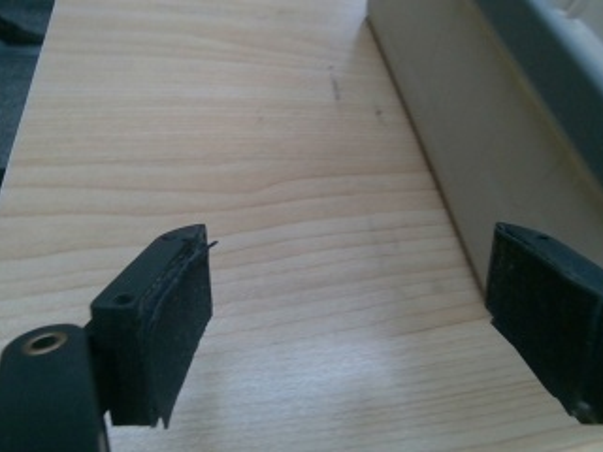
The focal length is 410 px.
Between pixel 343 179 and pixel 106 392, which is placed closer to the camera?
pixel 106 392

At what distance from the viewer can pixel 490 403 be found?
0.140 metres

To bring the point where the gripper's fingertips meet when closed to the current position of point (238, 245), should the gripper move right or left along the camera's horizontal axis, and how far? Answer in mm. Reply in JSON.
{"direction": "left", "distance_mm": 36}

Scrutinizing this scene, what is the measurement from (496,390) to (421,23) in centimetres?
16.2

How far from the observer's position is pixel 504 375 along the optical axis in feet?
0.479

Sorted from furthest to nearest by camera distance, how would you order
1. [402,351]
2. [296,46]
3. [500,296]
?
1. [296,46]
2. [402,351]
3. [500,296]

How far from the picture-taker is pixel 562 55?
0.349ft

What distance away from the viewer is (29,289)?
0.140 m

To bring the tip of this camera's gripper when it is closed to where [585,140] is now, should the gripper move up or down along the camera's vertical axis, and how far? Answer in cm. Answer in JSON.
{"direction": "up", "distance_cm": 2.8}

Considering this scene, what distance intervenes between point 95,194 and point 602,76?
0.562ft

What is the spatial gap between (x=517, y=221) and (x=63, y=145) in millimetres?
180

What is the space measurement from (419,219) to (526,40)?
0.082 m

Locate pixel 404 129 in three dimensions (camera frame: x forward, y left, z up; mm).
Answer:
(212, -54, 51)

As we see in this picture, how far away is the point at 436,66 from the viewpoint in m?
0.181

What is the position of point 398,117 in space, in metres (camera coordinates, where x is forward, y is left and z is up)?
(0.216, -0.052, 0.058)

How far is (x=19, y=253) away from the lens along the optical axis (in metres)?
0.146

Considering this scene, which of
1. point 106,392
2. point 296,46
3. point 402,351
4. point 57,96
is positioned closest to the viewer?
point 106,392

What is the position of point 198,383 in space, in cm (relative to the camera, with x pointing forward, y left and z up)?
(13.1, 3.3, -5.1)

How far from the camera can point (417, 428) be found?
5.21 inches

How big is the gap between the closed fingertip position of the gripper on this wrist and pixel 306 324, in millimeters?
46

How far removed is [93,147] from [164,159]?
3.1cm

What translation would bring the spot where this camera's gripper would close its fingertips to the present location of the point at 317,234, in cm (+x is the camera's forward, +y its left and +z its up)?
(5.6, 0.5, 0.3)

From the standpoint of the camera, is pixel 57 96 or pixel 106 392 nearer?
pixel 106 392

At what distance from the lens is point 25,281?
5.54 inches

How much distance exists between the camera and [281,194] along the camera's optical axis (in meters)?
0.177

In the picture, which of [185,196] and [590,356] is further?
[185,196]

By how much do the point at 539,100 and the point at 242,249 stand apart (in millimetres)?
111
